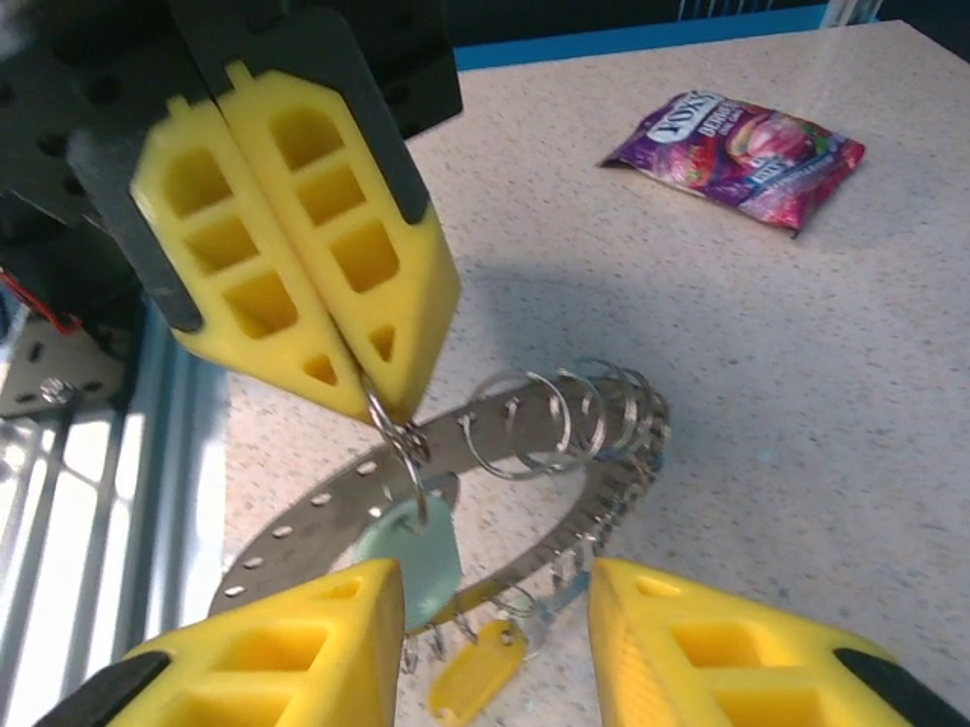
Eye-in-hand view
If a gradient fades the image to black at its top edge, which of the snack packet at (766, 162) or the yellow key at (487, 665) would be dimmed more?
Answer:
the snack packet
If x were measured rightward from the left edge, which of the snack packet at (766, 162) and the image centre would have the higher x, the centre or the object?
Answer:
the object
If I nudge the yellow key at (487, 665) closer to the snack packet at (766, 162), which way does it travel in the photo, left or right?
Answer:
right
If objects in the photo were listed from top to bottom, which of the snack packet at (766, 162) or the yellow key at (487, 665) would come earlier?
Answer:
the snack packet
